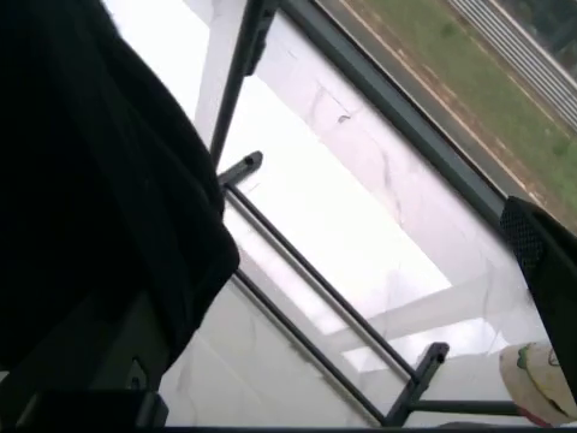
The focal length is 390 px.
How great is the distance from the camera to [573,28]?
919mm

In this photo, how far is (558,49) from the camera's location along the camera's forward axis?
967 millimetres

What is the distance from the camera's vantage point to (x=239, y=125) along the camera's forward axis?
125.9cm

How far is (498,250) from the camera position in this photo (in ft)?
4.641
